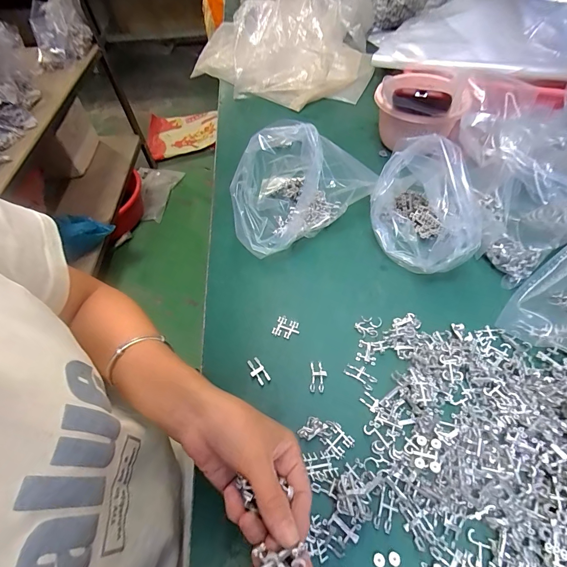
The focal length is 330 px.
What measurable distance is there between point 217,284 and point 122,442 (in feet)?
0.765

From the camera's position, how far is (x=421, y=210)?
0.485 m

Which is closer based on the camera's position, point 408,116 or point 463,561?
point 463,561

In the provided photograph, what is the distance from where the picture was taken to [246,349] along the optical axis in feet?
1.252

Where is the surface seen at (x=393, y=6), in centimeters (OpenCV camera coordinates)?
(27.9, -70.3, 83.5)

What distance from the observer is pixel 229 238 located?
48.1cm

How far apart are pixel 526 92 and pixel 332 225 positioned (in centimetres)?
39.2

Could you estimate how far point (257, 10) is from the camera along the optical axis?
0.740 meters

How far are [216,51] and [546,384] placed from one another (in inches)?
38.32

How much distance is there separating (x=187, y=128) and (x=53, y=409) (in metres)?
2.075

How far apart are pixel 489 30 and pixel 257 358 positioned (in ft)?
2.265

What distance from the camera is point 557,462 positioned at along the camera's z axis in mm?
279

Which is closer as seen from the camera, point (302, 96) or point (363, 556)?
point (363, 556)

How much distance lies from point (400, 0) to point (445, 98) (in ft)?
1.925

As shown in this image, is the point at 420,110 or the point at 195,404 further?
the point at 420,110

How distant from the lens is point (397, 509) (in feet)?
0.941

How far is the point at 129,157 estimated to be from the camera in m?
1.544

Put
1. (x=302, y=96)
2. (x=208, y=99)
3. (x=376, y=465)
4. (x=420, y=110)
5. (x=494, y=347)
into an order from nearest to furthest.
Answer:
(x=376, y=465) → (x=494, y=347) → (x=420, y=110) → (x=302, y=96) → (x=208, y=99)

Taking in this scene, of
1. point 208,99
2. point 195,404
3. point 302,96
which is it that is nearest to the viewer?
point 195,404

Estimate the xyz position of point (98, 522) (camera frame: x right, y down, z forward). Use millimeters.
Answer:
(-113, 146, 201)

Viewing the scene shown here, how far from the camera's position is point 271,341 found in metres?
0.390

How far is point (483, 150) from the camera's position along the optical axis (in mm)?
552

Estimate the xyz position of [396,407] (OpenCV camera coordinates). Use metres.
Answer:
(0.113, 0.124, 0.330)
